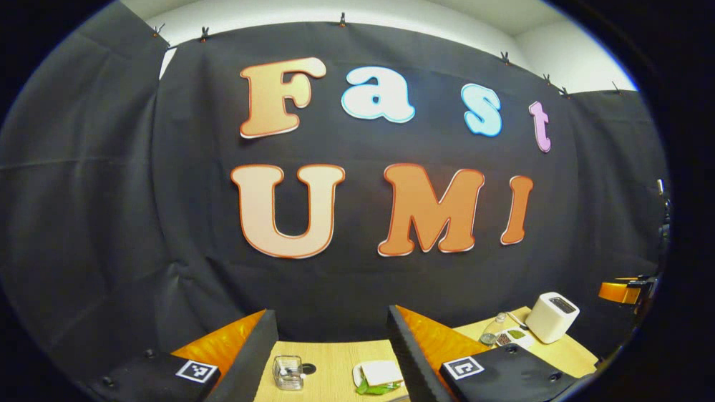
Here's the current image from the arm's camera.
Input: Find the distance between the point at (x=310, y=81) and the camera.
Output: 0.491 m
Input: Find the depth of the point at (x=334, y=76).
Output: 0.495 m
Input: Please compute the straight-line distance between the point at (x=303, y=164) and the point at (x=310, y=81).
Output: 0.242 m
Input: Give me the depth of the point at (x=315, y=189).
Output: 0.529 m
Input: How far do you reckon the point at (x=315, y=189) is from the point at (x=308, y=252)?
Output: 0.183 m
